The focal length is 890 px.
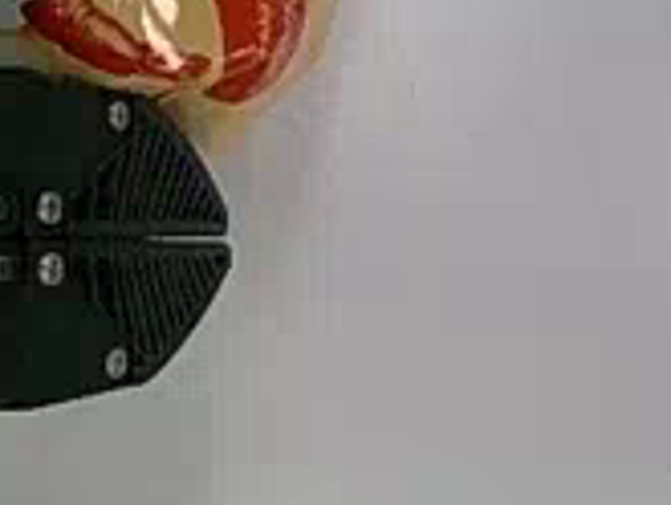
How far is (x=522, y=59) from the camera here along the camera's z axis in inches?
13.74

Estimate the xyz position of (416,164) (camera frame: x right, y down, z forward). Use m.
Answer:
(0.029, -0.031, 0.313)

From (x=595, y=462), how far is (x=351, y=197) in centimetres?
15.0

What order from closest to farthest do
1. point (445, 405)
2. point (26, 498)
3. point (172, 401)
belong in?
point (26, 498), point (172, 401), point (445, 405)

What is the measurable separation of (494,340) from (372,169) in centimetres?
7.9

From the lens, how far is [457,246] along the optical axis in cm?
31.8

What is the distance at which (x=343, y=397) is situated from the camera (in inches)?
11.22

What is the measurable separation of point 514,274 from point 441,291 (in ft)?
0.12

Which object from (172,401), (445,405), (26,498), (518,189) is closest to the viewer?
(26,498)

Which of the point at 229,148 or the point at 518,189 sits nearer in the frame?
the point at 229,148

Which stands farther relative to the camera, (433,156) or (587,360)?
(587,360)

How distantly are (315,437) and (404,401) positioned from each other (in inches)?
1.42

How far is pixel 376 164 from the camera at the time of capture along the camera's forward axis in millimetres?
303

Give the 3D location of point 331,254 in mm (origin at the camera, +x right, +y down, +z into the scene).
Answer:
(0, 1, 289)

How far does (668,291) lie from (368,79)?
7.04 inches

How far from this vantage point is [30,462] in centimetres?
23.4

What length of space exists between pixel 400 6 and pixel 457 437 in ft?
0.51

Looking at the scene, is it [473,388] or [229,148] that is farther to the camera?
[473,388]

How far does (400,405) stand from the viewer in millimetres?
296

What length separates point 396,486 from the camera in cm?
29.2

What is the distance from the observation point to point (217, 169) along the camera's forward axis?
27.2 centimetres

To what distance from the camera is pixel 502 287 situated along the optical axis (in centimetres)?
32.9

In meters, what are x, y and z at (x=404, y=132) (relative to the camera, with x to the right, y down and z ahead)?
(0.025, -0.042, 0.312)
